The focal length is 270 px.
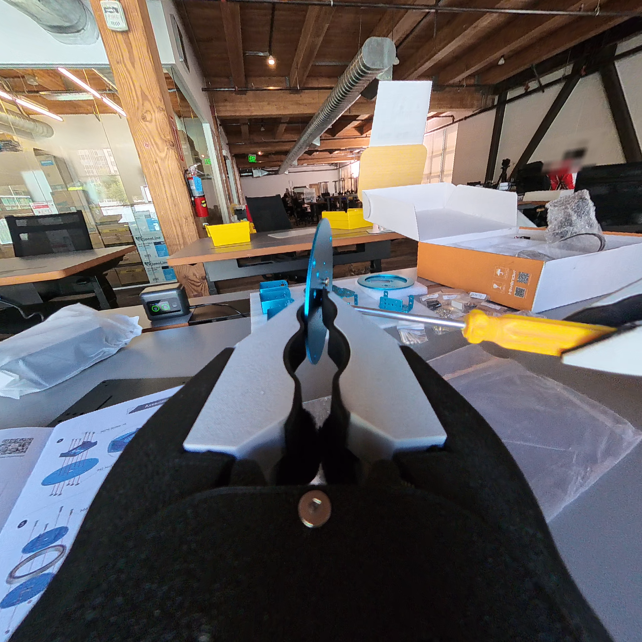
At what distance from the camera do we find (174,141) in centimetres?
211.0

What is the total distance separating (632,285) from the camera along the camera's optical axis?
0.13 m

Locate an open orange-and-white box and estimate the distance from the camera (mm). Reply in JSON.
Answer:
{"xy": [521, 267], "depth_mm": 432}

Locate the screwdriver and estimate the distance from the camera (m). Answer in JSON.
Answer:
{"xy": [521, 330], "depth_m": 0.128}

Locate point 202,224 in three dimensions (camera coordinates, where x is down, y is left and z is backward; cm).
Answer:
(-94.7, 116.3, -263.5)

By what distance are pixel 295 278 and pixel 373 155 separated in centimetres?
119.7

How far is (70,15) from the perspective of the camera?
242.6 cm

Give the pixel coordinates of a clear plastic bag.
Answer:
[521, 434]

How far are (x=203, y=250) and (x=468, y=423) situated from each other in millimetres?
1444

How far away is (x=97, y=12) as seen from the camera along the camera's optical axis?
1735mm

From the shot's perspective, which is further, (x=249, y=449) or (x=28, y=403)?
(x=28, y=403)

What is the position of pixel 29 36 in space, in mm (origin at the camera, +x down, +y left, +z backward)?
(-2822, 2891, -2669)

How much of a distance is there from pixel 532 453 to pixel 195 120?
6010mm

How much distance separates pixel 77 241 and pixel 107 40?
4.425 ft

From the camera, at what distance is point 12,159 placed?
3.11m

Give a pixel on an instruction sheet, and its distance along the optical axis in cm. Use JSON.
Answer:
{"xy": [52, 486], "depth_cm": 21.8}

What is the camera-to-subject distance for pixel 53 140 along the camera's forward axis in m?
3.13

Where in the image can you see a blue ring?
(386, 281)

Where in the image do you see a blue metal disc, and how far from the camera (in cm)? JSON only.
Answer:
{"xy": [319, 274], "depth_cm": 13.6}

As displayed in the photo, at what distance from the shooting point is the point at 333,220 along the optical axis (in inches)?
66.26

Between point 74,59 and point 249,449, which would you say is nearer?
point 249,449

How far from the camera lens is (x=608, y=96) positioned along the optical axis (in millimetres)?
4803
